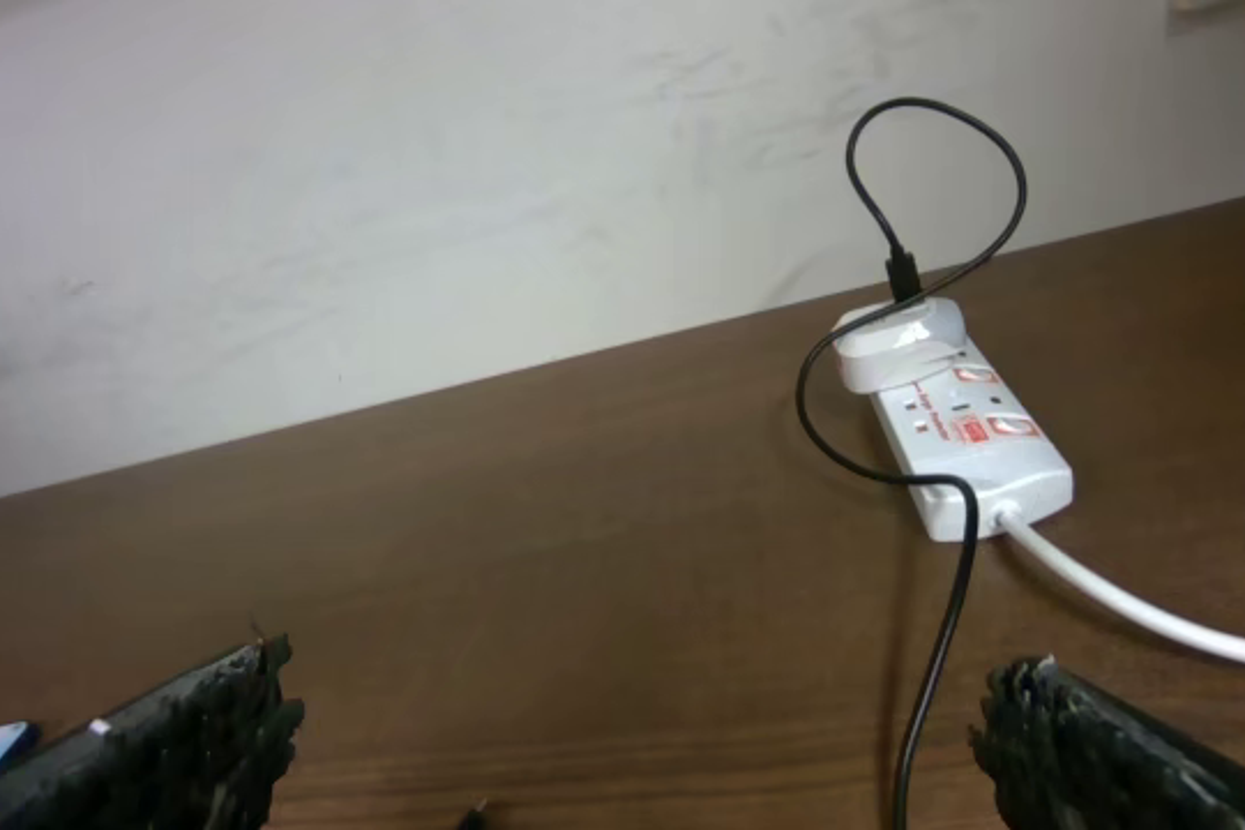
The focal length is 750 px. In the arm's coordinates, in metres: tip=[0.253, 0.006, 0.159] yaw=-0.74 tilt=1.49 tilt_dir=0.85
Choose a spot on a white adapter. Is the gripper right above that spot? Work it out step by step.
White adapter: pixel (962, 429)
Going straight down, the gripper lands: below the image
Error right in the image ≈ 0.115 m
Error up in the image ≈ 0.249 m
Image right, in the arm's axes = (cos(yaw), sin(yaw)) = (cos(-0.74), sin(-0.74)) = (0.738, -0.674)
Image up, in the arm's axes = (-sin(yaw), cos(yaw)) = (0.674, 0.738)
Move = error right * image right + error up * image up = 0.115 * (0.738, -0.674) + 0.249 * (0.674, 0.738) = (0.253, 0.106) m
Goal = tip + move = (0.253, 0.006) + (0.253, 0.106) = (0.506, 0.112) m
Length of the move = sqrt(0.253^2 + 0.106^2) = 0.274 m
Lined up (within 0.02 m)? 0.274 >= 0.02, so no
